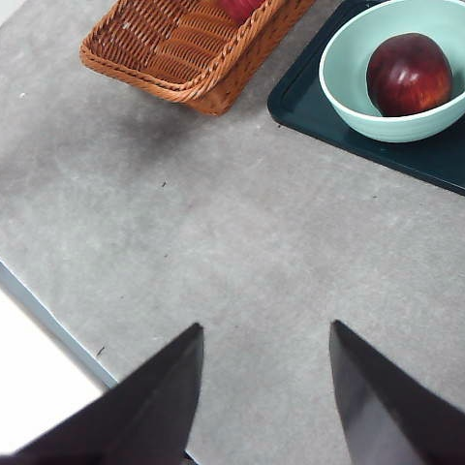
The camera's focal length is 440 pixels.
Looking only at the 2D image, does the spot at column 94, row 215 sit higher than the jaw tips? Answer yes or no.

Yes.

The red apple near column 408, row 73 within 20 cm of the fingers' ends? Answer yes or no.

no

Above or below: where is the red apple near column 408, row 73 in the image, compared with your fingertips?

In the image, the red apple near column 408, row 73 is above the fingertips.

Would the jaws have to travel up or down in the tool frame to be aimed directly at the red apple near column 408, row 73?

It's up in the gripper's frame.

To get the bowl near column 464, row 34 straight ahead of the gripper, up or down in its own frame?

Move the gripper up.

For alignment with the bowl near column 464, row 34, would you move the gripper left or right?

Looks like right.

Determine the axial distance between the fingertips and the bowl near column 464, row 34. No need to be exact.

Roughly 0.24 m.

